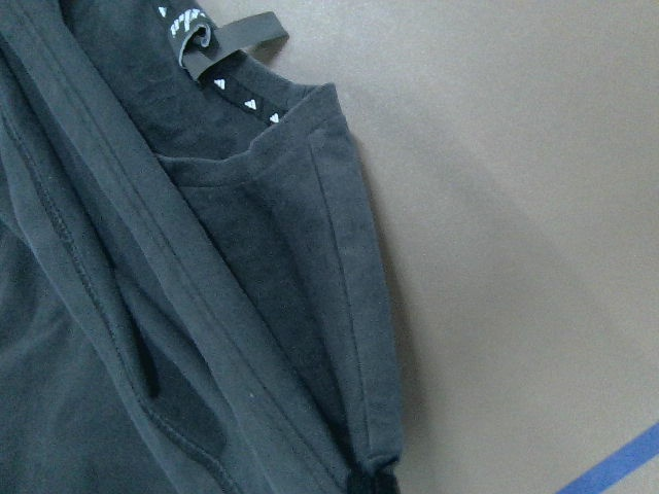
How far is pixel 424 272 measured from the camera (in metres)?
0.221

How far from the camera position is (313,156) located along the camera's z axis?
0.705ft

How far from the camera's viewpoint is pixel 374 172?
22.8 centimetres

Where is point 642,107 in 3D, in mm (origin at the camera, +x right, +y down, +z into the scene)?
(134, -59, 204)

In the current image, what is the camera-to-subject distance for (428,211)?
22.2 centimetres

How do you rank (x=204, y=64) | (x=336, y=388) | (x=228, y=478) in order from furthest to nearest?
(x=204, y=64) → (x=228, y=478) → (x=336, y=388)

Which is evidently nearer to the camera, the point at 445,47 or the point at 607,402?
the point at 607,402

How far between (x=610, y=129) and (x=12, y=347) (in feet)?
1.019

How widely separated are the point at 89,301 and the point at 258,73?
139 mm

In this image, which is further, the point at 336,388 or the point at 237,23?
the point at 237,23

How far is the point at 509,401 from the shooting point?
209mm

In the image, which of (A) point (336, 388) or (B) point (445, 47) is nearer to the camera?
(A) point (336, 388)

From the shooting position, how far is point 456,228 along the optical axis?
8.59 inches

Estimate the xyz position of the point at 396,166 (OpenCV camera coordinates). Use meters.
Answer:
(0.031, -0.038, 0.226)

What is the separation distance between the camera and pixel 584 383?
20.3cm

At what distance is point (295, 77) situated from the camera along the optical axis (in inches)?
9.42

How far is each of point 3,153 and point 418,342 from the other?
0.738 ft

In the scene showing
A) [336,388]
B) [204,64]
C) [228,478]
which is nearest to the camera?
[336,388]

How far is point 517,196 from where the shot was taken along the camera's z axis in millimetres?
213

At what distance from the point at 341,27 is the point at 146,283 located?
0.157m

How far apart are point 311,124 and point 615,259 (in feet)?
0.477

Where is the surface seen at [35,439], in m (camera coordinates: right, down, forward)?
(-0.152, 0.100, 0.244)
